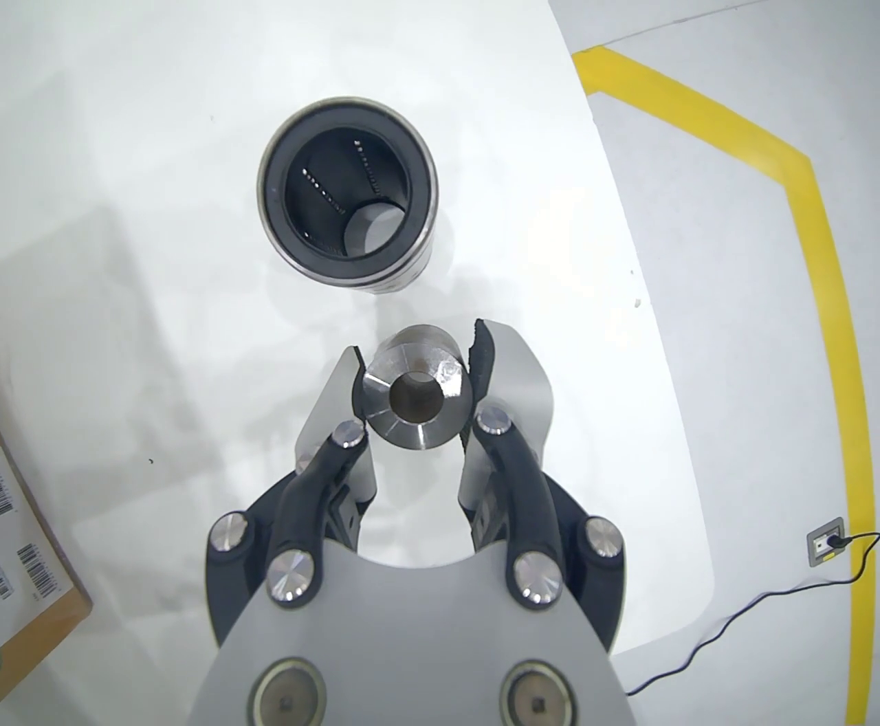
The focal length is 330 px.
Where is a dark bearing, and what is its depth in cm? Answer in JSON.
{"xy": [346, 182], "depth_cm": 12.3}
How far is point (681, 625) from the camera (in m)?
0.186
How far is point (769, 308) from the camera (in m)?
0.700
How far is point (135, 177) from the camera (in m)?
0.155
